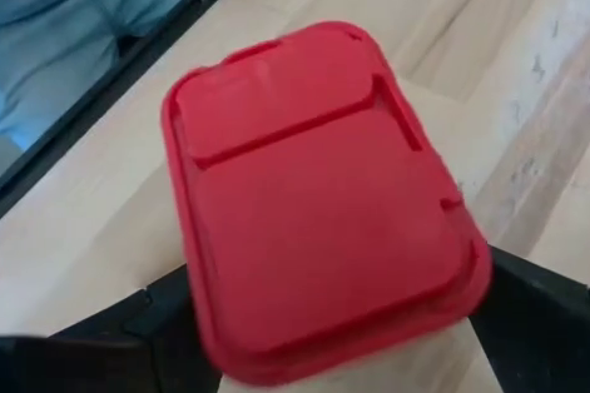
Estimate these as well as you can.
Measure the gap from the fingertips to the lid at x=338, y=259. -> 4.7 cm
